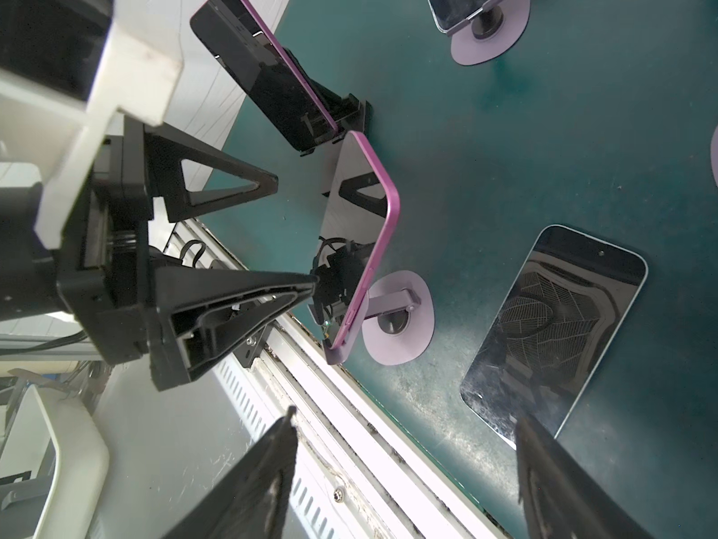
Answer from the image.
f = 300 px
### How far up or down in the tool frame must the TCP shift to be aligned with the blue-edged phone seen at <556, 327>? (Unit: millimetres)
The gripper's vertical error to the blue-edged phone seen at <556, 327>, expressed in its own frame, is 48 millimetres down.

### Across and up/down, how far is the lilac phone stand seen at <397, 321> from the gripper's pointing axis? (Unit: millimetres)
The gripper should go 4 millimetres to the left and 90 millimetres down.

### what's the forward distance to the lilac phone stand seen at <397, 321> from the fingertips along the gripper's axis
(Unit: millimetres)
Close to 168 millimetres.

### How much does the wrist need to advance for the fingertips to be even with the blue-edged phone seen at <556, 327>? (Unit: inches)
Approximately 4.2 inches.

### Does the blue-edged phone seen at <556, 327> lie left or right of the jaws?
Right for the blue-edged phone seen at <556, 327>.

